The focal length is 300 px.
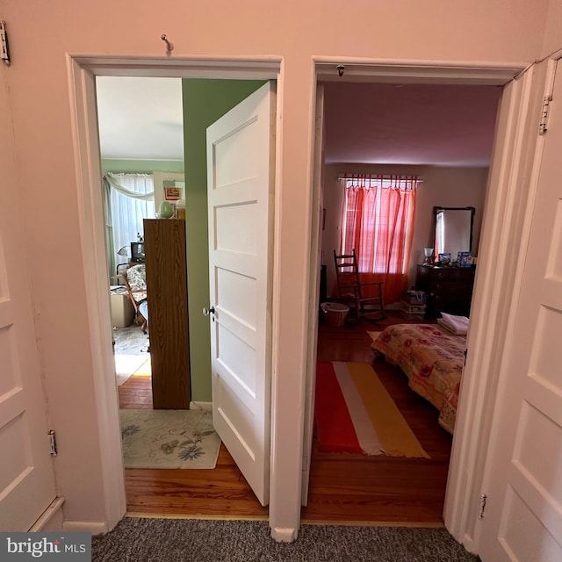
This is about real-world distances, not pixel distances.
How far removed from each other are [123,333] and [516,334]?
417 centimetres

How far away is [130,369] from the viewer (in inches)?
118

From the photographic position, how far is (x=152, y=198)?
532cm

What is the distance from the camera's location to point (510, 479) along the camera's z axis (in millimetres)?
1153

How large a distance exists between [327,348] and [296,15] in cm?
321

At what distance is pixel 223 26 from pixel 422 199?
4734 mm

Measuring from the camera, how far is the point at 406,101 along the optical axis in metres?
2.38

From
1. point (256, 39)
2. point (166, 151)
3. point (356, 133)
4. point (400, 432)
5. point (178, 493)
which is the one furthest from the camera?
point (166, 151)

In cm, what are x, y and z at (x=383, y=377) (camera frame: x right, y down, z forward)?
(101, 95, 292)

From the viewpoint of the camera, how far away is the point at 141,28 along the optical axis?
106cm

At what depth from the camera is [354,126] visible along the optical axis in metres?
3.00

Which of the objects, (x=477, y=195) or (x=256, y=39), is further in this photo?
(x=477, y=195)

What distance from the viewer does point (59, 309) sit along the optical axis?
1.22 metres

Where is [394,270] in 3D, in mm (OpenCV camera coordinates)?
(1966, -175, 5121)

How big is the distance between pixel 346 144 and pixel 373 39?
274cm

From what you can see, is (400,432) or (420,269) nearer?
(400,432)

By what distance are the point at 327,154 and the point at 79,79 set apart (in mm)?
3513

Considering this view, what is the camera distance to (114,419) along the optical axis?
136 cm

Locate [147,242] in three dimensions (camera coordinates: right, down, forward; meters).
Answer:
(-0.95, -0.27, 2.11)

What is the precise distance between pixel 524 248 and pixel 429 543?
4.50ft

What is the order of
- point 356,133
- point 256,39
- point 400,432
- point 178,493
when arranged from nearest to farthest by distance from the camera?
point 256,39, point 178,493, point 400,432, point 356,133

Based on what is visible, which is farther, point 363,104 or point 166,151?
point 166,151

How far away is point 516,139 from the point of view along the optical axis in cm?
110
